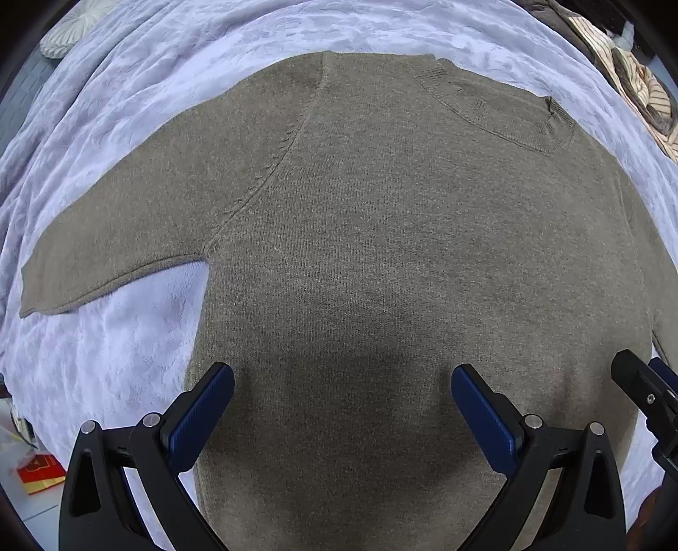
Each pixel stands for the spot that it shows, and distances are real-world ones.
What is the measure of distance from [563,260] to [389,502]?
0.654ft

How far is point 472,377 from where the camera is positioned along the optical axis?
10.0 centimetres

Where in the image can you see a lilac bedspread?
(148, 76)

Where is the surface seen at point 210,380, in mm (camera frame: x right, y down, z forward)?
(-56, 40, 98)

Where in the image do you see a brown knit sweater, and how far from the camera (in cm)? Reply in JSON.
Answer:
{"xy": [381, 254], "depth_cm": 15.0}

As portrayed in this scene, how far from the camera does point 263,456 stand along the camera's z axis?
0.416 feet

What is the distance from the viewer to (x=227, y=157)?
0.183 metres

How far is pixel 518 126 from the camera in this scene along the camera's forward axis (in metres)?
0.160

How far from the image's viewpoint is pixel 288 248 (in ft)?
0.507

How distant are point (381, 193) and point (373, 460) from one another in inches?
6.37

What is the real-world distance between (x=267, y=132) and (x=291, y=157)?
42mm

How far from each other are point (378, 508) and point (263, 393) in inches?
3.91

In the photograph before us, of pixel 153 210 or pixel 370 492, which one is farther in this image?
pixel 153 210

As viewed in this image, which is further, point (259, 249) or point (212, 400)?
point (259, 249)

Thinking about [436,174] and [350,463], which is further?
[436,174]

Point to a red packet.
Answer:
[40,471]

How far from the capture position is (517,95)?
0.158 metres

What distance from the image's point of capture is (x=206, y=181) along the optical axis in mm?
179

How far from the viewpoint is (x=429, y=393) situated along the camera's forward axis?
0.131 m

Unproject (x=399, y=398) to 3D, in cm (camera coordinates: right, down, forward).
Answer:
(3.2, 6.1, 13.2)
